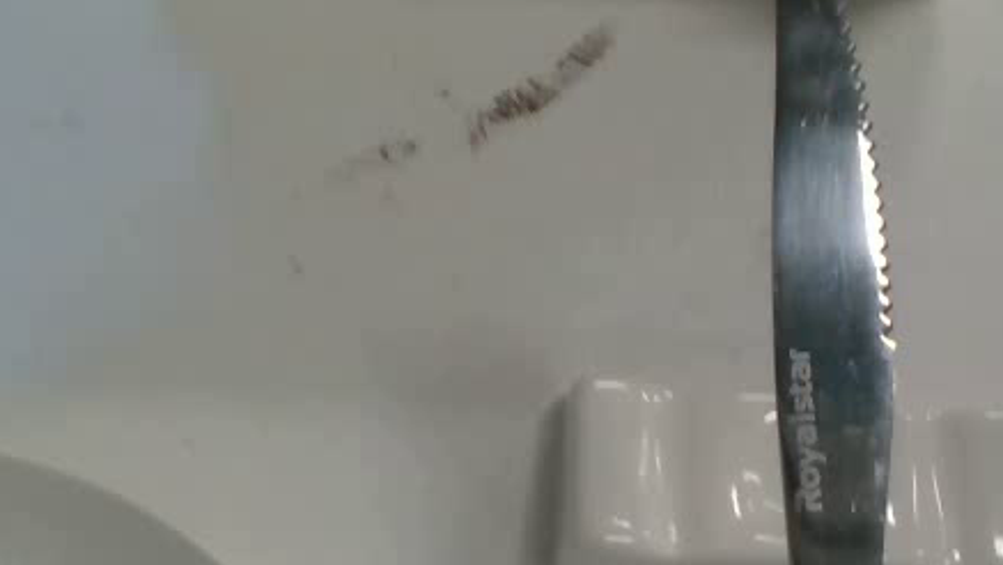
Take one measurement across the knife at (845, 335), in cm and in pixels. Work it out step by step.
True span ≈ 1.4 cm
Edge pixels: (773, 337), (888, 334)
Span in pixels = √((888 − 773)² + (337 − 334)²) = 115 px
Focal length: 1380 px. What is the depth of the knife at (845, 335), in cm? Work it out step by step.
Distance = focal length × true span / span in pixels = 1380 × 1.4 / 115 = 16.8 cm
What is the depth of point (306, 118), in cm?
32.6
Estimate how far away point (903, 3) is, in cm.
35.5
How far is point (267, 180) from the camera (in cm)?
32.0
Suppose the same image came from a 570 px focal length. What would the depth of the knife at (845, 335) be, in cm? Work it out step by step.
Distance = focal length × true span / span in pixels = 570 × 1.4 / 115 = 6.9 cm
